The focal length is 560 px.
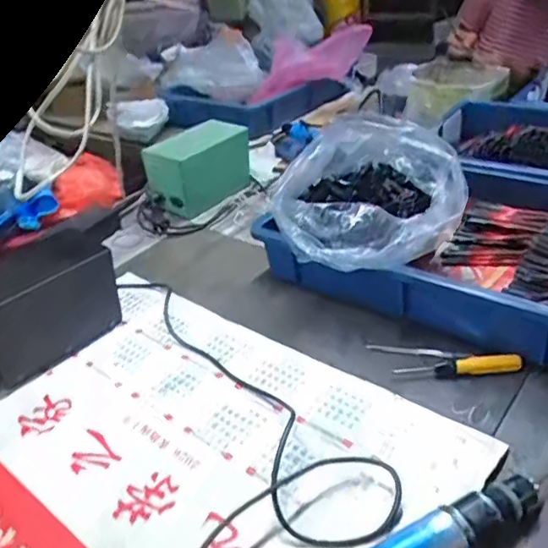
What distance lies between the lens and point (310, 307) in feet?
2.18

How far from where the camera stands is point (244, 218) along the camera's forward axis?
3.014 ft

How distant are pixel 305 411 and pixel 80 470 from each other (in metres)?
0.21

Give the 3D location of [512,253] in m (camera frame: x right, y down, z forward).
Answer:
(0.307, -0.027, 0.723)

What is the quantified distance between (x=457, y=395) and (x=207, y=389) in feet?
0.82

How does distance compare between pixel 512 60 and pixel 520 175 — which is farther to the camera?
pixel 512 60

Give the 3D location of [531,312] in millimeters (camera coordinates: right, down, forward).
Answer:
(237, 35, 515)

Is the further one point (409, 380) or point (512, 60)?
point (512, 60)

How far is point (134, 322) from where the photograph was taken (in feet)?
2.29

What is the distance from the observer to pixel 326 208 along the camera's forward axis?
0.66m

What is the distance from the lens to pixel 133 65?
1455 mm

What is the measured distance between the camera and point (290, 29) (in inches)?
55.35

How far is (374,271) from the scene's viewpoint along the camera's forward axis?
1.984 ft

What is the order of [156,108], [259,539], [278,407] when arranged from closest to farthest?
[259,539]
[278,407]
[156,108]

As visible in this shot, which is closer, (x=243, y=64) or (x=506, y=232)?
(x=506, y=232)

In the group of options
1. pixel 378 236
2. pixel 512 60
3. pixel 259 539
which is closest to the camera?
pixel 259 539

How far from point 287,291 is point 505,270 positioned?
0.903 feet

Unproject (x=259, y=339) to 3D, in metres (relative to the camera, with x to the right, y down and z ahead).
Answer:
(-0.017, 0.074, 0.634)

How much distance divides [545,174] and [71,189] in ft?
2.43

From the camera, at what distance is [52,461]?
52.4 cm

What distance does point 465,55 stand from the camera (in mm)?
1725

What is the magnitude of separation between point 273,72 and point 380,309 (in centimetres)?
83.4

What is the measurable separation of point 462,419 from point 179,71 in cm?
116.1
